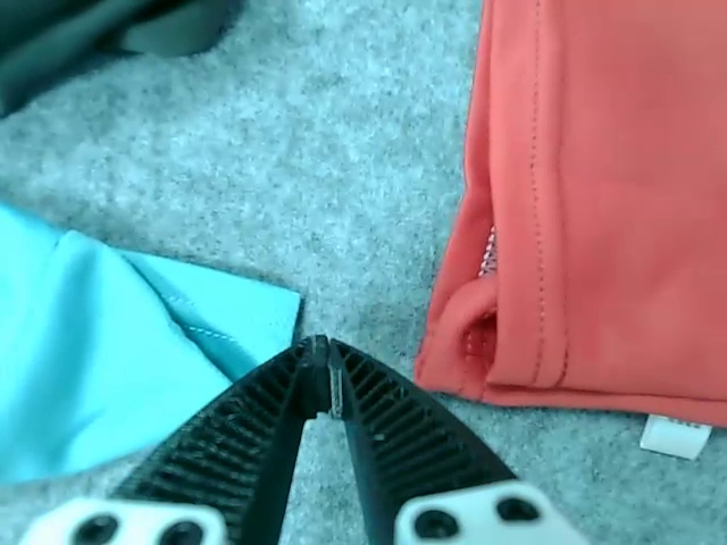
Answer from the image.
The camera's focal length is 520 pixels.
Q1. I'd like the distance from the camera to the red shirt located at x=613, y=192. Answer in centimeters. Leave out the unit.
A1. 13.4

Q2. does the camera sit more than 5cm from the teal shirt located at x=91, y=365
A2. Yes.

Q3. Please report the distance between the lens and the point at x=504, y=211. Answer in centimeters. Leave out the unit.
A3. 13.4

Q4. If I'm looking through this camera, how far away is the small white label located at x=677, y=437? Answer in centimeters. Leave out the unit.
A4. 13.9

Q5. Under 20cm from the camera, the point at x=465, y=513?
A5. Yes.

